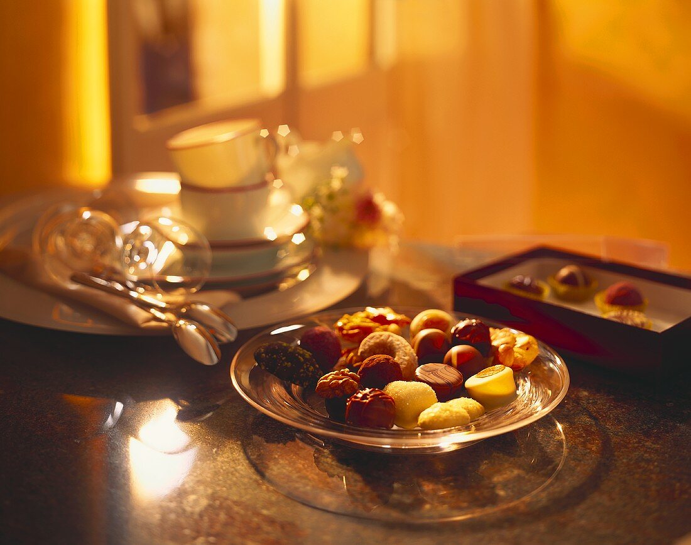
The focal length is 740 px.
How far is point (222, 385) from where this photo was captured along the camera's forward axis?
2.53 feet

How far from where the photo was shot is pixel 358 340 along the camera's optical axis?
794 millimetres

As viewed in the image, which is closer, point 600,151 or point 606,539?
point 606,539

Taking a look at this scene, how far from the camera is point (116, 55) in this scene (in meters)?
2.26

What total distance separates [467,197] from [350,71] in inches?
30.3

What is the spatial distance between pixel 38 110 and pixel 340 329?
1.52 metres

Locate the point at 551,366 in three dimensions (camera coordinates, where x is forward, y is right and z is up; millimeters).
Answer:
(714, 198, -90)

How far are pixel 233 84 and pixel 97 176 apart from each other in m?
0.73

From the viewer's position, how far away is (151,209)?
1.27 meters

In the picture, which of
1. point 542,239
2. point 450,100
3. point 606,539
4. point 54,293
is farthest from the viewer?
point 450,100

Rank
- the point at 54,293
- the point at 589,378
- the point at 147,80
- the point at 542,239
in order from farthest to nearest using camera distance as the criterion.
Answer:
the point at 147,80 → the point at 542,239 → the point at 54,293 → the point at 589,378

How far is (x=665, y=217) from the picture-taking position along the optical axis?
254cm

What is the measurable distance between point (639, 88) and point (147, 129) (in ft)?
5.39

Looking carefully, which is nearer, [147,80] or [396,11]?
[147,80]

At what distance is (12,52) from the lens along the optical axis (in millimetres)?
1879

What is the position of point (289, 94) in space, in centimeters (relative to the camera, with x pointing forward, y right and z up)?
(294, -22, 70)

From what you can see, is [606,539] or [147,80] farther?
[147,80]

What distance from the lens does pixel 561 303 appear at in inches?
37.4

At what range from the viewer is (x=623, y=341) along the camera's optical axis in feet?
2.52

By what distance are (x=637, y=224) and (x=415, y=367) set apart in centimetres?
212

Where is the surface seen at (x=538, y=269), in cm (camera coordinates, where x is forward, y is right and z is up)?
(102, 27, 0)

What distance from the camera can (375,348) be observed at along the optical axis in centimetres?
73

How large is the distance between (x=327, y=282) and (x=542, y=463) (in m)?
0.49
